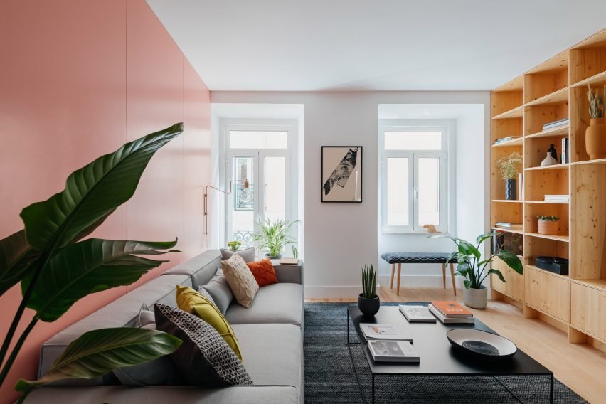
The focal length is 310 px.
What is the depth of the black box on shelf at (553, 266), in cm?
298.2
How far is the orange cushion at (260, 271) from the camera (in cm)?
292.8
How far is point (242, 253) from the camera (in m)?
3.08
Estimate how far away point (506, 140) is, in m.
3.70
